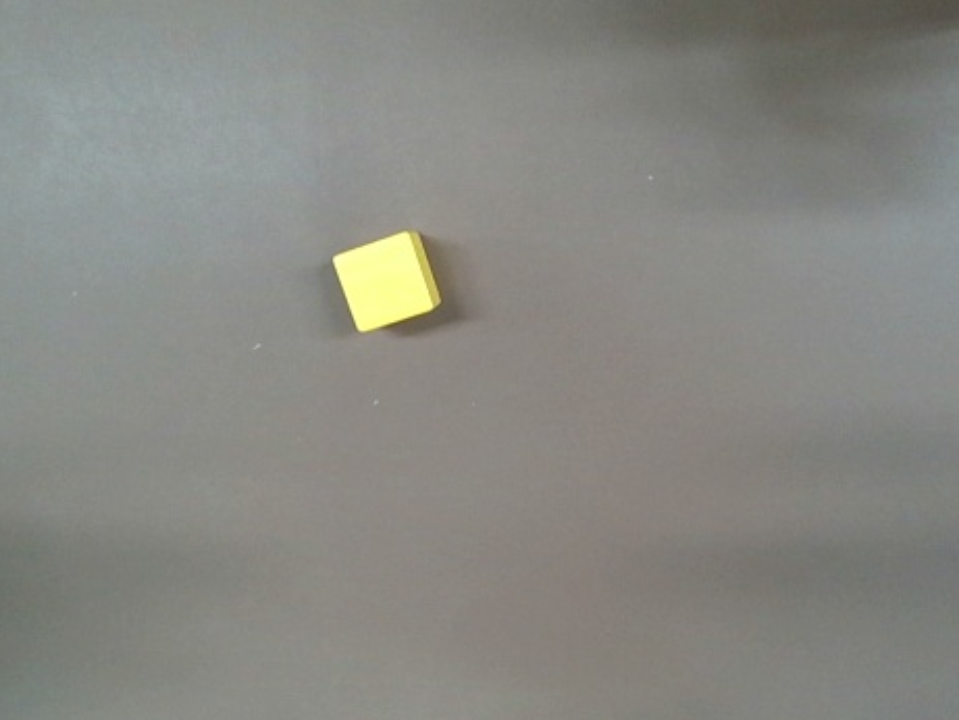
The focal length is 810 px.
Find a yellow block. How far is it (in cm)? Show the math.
Pixel: (385, 277)
Endpoints: (347, 295), (429, 267)
Size in the image = sqrt((429 - 347)^2 + (295 - 267)^2) = 87 px
True size ≈ 5.4 cm
Distance = focal length * true size / size in the image = 810 * 5.4 / 87 = 50.3 cm
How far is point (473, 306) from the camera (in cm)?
53.8
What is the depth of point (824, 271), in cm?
52.0
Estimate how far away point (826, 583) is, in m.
0.57
